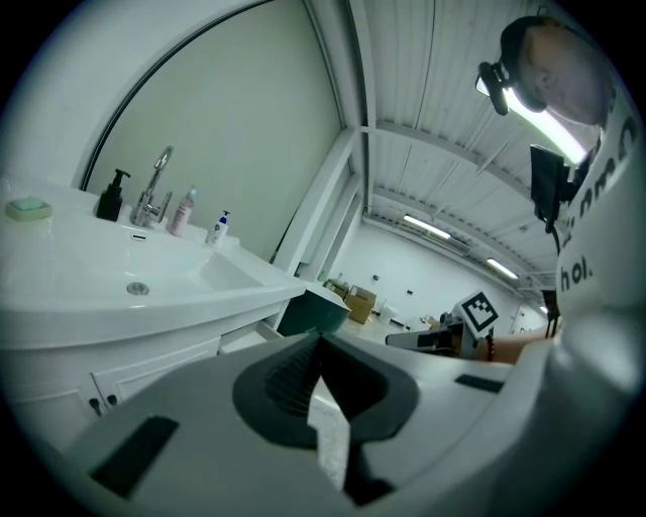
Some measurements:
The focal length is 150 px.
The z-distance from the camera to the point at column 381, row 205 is 3.36 meters.
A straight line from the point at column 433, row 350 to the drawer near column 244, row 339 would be 0.57 meters long.
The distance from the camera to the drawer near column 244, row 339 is 0.49 meters.
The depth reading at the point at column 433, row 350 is 0.18 meters.
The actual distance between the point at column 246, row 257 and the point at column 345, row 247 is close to 2.90 meters.
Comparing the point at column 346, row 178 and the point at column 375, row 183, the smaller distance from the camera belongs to the point at column 346, row 178.
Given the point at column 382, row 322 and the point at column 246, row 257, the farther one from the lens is the point at column 382, row 322.
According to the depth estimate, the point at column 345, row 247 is 3.40 meters from the camera.
